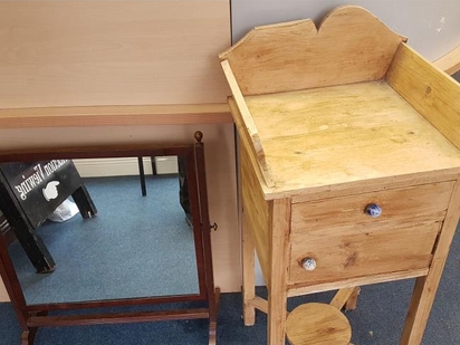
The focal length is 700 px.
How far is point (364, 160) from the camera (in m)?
1.268
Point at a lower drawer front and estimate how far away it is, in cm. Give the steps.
Location: (361, 254)
Endpoints: (290, 264), (434, 241)
Size in pixels = √((434 − 290)² + (264 − 241)²) = 146 px
Real size ≈ 28.2 cm
Distance = focal length × real size / size in pixels = 700 × 28.2 / 146 = 135.2 cm
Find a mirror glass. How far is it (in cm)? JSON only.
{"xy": [96, 227], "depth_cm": 172.9}
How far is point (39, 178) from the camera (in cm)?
164.3
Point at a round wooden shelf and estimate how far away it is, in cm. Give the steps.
Location: (318, 329)
Endpoints: (286, 323), (350, 337)
Size in pixels = √((350 − 286)² + (337 − 323)²) = 66 px
Real size ≈ 15.6 cm
Distance = focal length × real size / size in pixels = 700 × 15.6 / 66 = 165.5 cm
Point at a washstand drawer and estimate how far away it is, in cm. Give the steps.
Location: (380, 213)
Endpoints: (291, 221), (449, 199)
Size in pixels = √((449 − 291)² + (221 − 199)²) = 160 px
Real size ≈ 29.3 cm
Distance = focal length × real size / size in pixels = 700 × 29.3 / 160 = 128.2 cm
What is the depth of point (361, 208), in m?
1.279
